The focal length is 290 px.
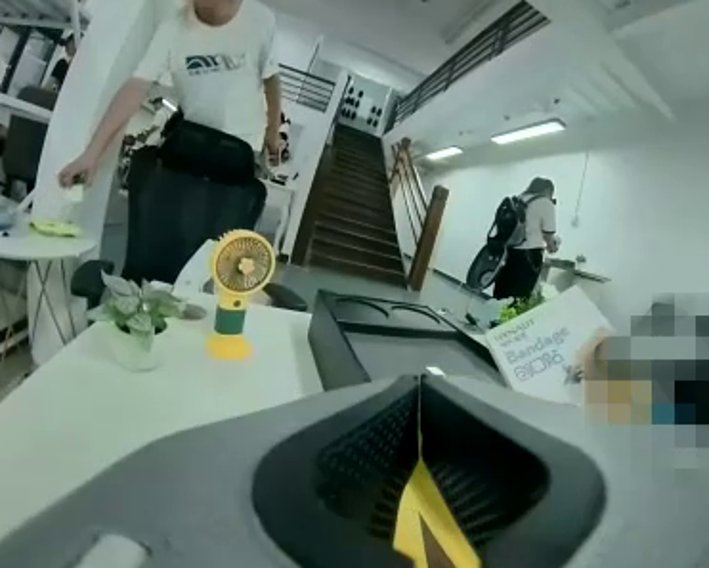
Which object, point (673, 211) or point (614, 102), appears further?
point (614, 102)

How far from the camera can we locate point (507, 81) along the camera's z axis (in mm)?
2180

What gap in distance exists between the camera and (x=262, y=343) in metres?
0.42

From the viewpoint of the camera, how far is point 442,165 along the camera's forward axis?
218.01 inches

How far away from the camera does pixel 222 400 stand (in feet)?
0.95

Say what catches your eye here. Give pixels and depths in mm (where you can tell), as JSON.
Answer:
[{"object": "person", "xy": [207, 111]}, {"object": "bandage box", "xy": [551, 341], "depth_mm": 186}]

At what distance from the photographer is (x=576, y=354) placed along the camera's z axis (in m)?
0.17

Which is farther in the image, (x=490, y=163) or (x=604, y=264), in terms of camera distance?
(x=490, y=163)

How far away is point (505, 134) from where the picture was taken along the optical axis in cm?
290.7

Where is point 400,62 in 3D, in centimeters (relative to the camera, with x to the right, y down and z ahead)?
(90.0, -541.8, 577.5)

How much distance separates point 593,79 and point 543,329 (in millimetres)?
3140

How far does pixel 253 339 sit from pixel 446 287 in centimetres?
384.9

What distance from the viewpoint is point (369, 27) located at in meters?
5.30

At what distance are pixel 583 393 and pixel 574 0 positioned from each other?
2258 mm

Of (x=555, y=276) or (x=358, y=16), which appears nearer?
(x=555, y=276)

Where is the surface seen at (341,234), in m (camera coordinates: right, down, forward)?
(-0.180, -0.624, 3.665)

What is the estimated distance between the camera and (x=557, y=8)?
3.341 feet

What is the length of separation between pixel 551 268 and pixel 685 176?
1586 mm
